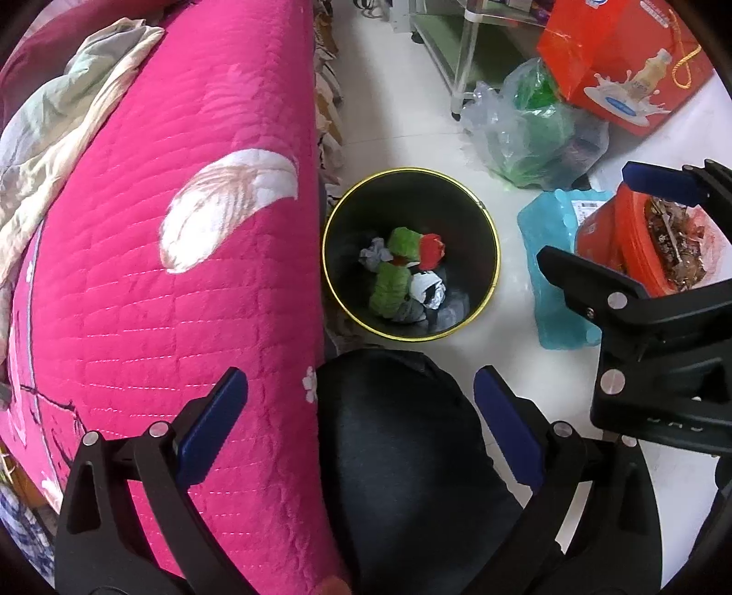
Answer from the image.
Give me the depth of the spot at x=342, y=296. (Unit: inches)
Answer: 17.9
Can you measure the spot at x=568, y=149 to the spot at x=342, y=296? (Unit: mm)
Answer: 550
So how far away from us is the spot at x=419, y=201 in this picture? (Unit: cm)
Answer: 45.7
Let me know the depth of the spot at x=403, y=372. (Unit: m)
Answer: 0.245
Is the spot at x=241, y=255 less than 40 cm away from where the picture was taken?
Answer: yes
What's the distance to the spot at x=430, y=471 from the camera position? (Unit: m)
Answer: 0.187
